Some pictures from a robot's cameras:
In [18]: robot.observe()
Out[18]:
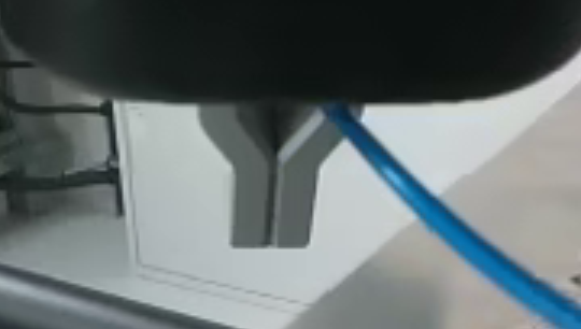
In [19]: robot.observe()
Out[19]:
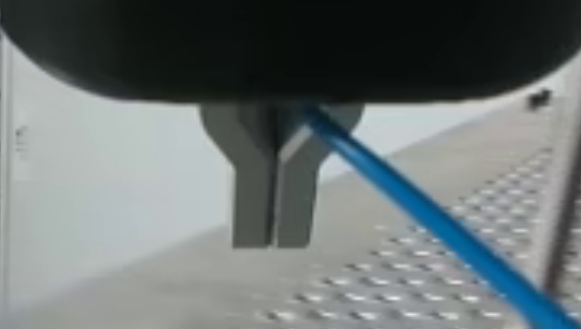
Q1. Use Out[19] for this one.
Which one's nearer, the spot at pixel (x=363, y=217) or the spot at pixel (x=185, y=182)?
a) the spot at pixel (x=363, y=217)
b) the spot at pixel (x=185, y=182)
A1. a

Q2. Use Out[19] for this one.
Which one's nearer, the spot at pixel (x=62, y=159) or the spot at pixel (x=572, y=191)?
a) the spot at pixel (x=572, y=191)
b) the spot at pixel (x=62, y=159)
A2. a

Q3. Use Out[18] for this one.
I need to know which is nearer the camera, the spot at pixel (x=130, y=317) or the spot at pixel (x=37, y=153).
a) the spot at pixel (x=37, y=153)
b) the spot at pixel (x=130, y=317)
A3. b

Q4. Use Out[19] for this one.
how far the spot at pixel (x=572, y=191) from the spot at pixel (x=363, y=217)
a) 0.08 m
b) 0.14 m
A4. b

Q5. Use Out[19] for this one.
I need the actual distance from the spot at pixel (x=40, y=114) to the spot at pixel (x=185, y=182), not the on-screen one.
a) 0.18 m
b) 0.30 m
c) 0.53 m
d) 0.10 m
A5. b

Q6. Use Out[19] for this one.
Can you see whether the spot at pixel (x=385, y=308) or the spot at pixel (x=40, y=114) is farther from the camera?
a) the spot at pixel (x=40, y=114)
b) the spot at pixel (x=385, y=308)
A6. a

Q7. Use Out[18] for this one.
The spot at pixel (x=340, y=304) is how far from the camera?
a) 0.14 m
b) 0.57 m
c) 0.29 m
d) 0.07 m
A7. c

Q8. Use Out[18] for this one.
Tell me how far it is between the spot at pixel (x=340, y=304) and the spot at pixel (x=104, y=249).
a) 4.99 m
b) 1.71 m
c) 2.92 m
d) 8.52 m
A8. b

